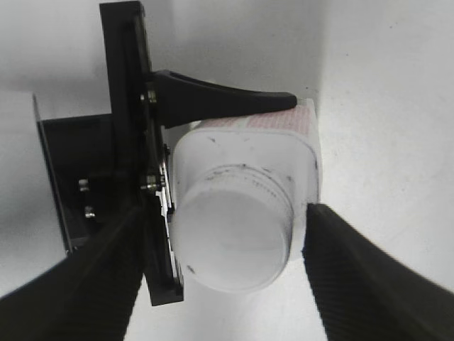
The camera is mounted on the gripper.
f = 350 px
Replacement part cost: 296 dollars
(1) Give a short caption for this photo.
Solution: White-capped container beside black gripper parts
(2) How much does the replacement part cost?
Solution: The replacement part costs 296 dollars.
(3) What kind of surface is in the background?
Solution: A plain, pale grey surface
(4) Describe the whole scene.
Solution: A whitish container with a round white lid is seen from above, with a pale pinkish patch along one side. A black mechanical part with screws and a pointed arm sits against its left side, and blurry dark gripper fingers reach in from the bottom. The background is plain and light grey.
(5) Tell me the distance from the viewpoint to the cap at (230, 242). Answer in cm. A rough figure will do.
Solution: About 11cm.
